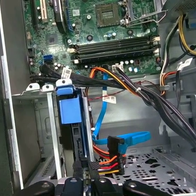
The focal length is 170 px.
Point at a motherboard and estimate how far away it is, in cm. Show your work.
Position in the image: (109, 25)
Edge pixels: (26, 37), (159, 37)
Size in pixels = 159 - 26 = 133 px
True size ~ 24.0 cm
Depth = focal length * true size / size in pixels = 170 * 24.0 / 133 = 30.7 cm
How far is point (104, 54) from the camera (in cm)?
30.7
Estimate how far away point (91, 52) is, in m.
0.312
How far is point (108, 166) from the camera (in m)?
0.178
